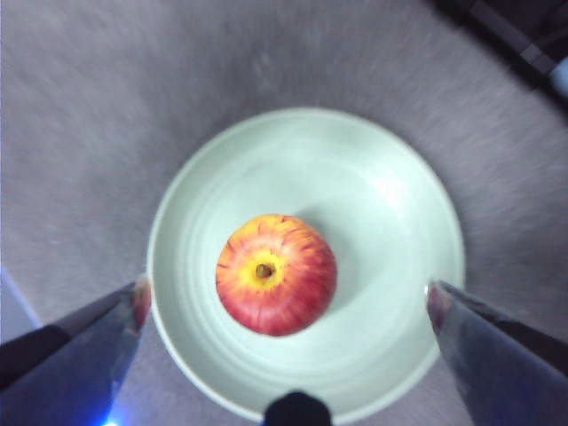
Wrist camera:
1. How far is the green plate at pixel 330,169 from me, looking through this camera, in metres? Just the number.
0.281
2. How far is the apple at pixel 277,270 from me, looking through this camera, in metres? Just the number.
0.208
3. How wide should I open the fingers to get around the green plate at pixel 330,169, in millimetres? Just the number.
199
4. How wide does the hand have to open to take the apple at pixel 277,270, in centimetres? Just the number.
6.4
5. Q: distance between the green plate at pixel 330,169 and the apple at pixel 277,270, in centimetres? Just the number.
10.1
